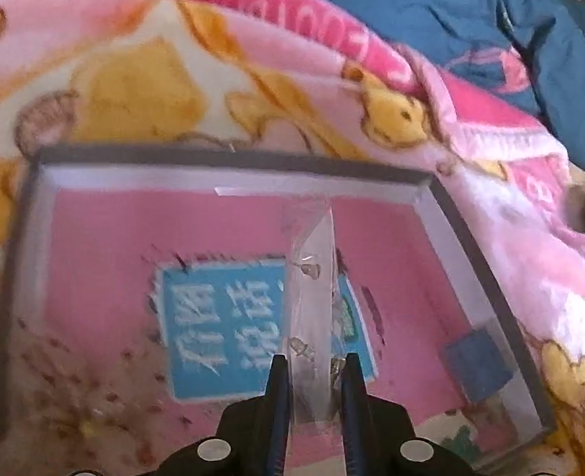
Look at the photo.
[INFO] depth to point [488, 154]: 0.453 m
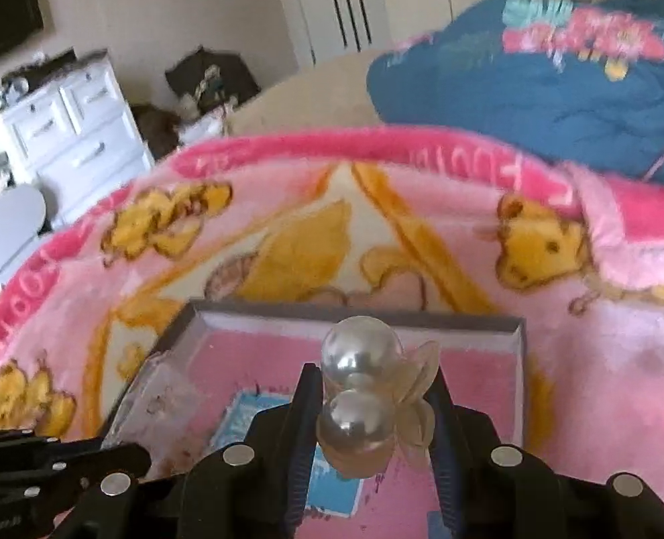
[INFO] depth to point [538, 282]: 0.331 m
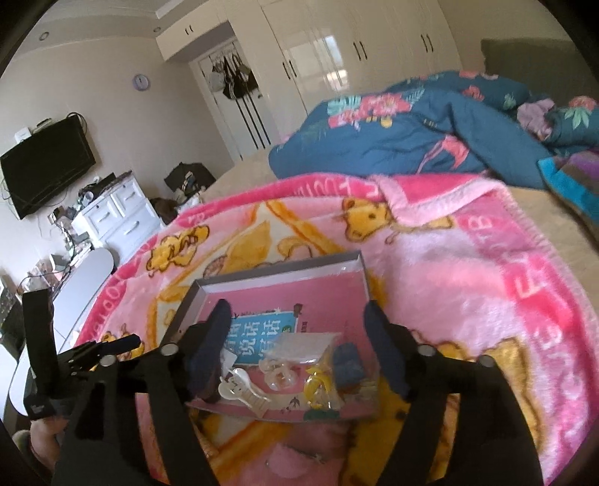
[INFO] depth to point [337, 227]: 0.431 m
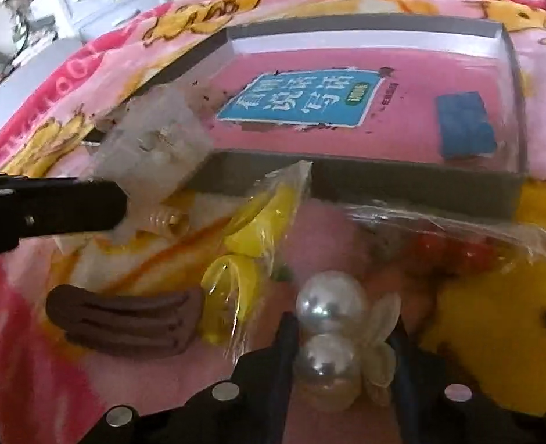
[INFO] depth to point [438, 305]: 0.129 m
